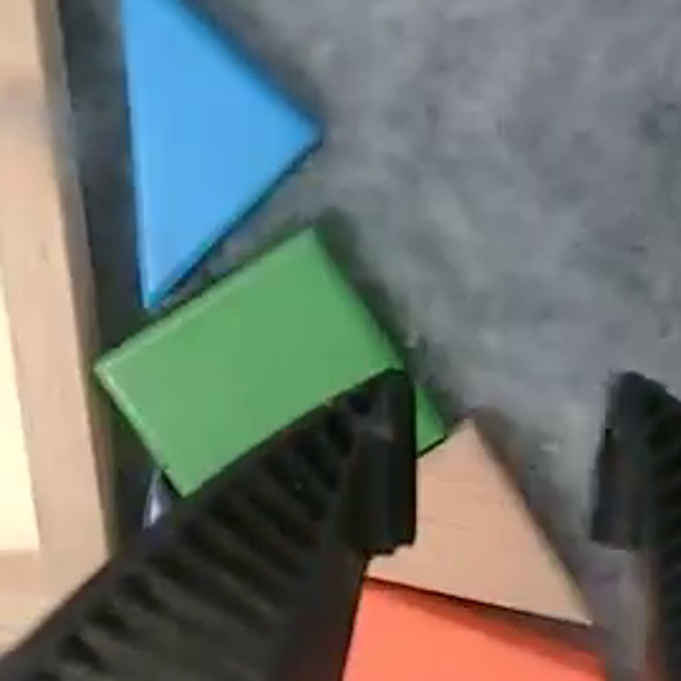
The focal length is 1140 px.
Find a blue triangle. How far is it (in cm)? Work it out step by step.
Position in the image: (203, 127)
Endpoints: (129, 131), (315, 119)
Size in pixels = sqrt((315 - 129)^2 + (131 - 119)^2) = 186 px
Physical size: about 2.4 cm
Depth = focal length * physical size / size in pixels = 1140 * 2.4 / 186 = 14.7 cm
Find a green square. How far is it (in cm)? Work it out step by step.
Position in the image: (245, 354)
Endpoints: (138, 432), (356, 295)
Size in pixels = sqrt((356 - 138)^2 + (432 - 295)^2) = 257 px
Physical size: about 3.5 cm
Depth = focal length * physical size / size in pixels = 1140 * 3.5 / 257 = 15.5 cm
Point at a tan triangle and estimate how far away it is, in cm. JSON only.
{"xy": [480, 515], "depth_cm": 15.8}
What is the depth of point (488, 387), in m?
0.163
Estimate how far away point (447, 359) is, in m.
0.162
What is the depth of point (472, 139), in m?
0.158
